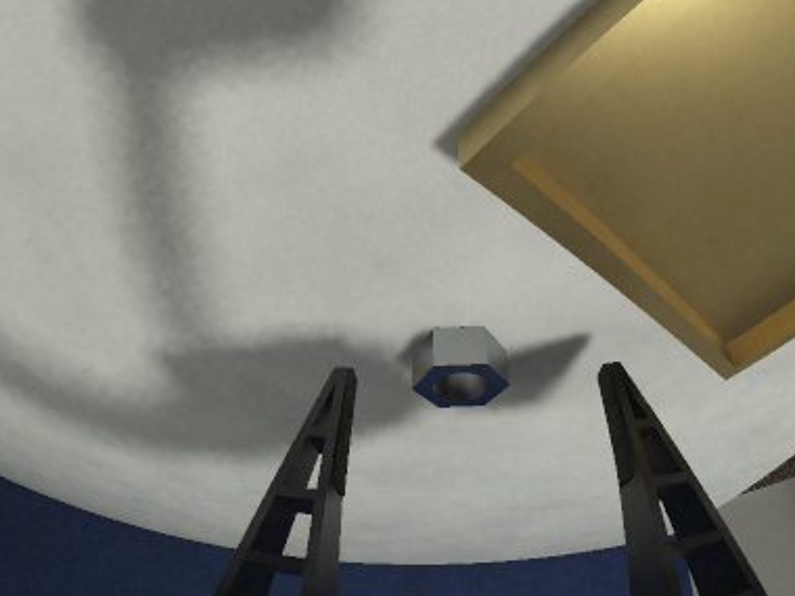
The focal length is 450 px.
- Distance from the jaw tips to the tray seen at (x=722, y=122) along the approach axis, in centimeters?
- It's 1 cm.
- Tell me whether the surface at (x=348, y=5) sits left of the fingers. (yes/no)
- Yes
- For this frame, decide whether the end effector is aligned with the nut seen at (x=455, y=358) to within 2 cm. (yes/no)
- Yes
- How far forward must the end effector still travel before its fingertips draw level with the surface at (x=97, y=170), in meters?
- 0.01 m.
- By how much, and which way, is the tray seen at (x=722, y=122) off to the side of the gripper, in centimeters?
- About 5 cm to the right, I think.
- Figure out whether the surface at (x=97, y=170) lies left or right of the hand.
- Left, I think.
